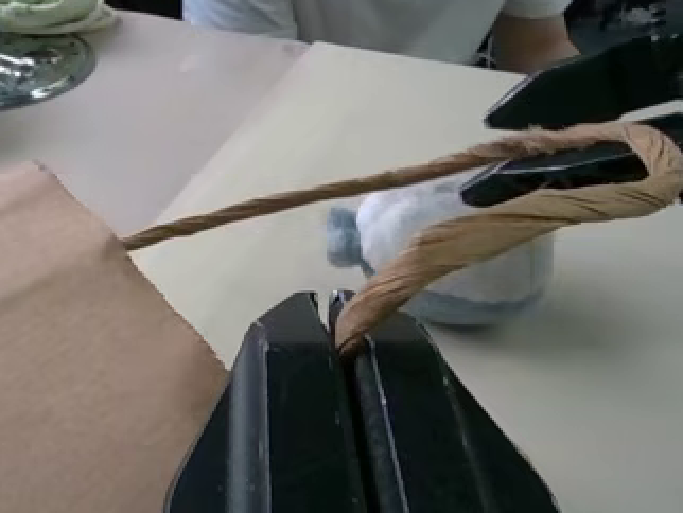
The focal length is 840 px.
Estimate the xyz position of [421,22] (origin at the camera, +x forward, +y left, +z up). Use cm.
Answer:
(88.3, -7.8, 23.9)

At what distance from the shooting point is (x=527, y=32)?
3.117 ft

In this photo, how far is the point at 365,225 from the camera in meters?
0.372

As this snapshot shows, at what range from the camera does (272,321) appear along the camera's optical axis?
0.265ft

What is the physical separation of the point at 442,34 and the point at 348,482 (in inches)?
34.58

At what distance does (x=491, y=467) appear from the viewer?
0.217 feet

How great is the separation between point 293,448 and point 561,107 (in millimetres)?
267

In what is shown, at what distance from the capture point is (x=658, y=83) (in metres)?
0.289

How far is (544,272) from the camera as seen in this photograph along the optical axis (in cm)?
37.2

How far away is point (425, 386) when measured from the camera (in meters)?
0.072

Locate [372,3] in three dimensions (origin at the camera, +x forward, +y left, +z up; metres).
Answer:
(0.863, -0.028, 0.254)

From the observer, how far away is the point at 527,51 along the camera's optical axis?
95.7 cm

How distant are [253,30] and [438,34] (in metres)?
0.195

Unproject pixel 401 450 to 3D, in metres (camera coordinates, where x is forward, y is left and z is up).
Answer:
(0.065, -0.004, -0.015)

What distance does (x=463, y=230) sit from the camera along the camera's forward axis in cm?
8.4
